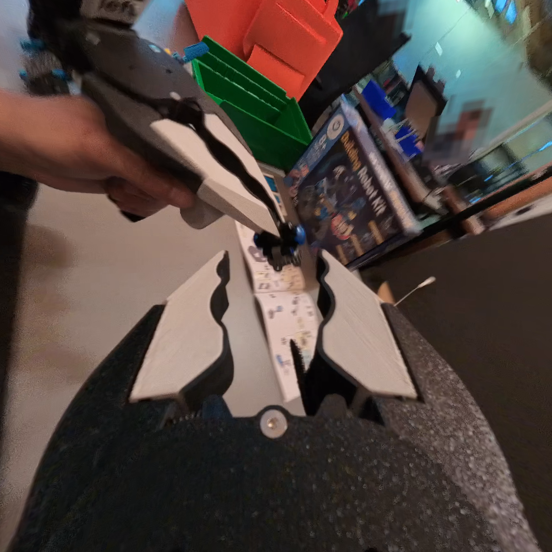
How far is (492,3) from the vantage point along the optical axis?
2.986m

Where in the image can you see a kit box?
(349, 194)

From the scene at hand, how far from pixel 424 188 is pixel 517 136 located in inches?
93.19

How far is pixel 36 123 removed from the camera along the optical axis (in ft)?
0.476

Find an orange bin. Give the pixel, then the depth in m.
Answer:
(268, 38), 0.550 m

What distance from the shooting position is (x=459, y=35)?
3213mm

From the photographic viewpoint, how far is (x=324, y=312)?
107mm

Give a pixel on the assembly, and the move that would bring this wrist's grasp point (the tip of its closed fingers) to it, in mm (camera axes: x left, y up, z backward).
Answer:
(279, 239), offset (-3, 12, -19)

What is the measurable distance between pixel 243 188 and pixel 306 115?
3.807 feet

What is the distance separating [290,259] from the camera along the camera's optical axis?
0.178 metres

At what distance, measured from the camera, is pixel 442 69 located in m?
3.369

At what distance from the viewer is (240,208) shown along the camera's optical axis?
15.3cm

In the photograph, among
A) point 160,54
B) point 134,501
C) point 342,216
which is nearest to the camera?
point 134,501

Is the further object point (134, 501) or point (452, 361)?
point (452, 361)

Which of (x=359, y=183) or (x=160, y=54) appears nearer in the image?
(x=160, y=54)

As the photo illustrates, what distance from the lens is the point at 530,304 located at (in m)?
0.335

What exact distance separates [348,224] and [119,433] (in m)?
0.492

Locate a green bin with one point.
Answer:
(254, 113)

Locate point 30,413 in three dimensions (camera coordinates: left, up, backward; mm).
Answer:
(226, -126, -213)

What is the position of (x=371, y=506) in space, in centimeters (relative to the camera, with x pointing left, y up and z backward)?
(-1.7, -4.0, -4.0)

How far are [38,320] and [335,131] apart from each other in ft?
1.913

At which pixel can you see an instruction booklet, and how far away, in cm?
[283,301], 44.0 cm
